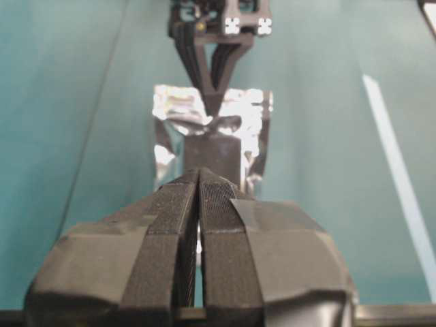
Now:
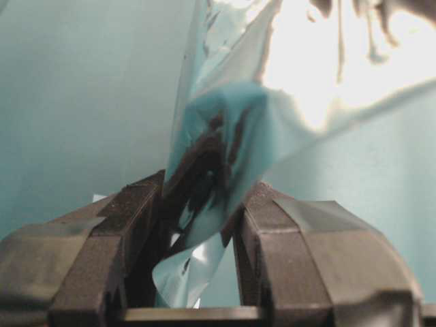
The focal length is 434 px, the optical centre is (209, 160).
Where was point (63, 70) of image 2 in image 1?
[138, 134]
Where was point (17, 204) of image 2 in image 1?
[130, 185]
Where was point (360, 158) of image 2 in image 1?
[273, 155]
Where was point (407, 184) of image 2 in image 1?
[294, 163]
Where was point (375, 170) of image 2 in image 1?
[280, 159]
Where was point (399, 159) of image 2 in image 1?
[291, 153]
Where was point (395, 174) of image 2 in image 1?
[289, 160]
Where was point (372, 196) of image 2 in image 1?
[278, 169]
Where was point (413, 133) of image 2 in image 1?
[299, 142]
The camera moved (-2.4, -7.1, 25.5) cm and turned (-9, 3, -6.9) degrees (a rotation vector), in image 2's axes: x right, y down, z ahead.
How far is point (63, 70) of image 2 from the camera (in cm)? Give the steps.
In image 1: (138, 134)
Lens distortion: small
Corrected for the turn = (138, 134) rotated by (9, -3, 6.9) degrees = (120, 54)
Shift in x = 120 - 63 = 57 px
Pixels from centre = 120 - 209 = -89 px
Depth = (focal length × move right - pixels from centre × move ahead) / shift = (434 × (-2.4) - (-89) × 25.5) / 57 = (-1041.6 - (-2269.5)) / 57 = 1227.9 / 57 = 21.5 cm
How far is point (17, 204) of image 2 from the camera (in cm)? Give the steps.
In image 1: (130, 185)
Lens distortion: small
Corrected for the turn = (130, 185) rotated by (9, -3, 6.9) degrees = (107, 105)
Shift in y = 105 - 204 = -99 px
Pixels from centre = 105 - 160 = -55 px
Depth = (focal length × move down - pixels from centre × move ahead) / shift = (434 × (-7.1) - (-55) × 25.5) / (-99) = (-3081.4 - (-1402.5)) / (-99) = -1678.9 / (-99) = 17.0 cm
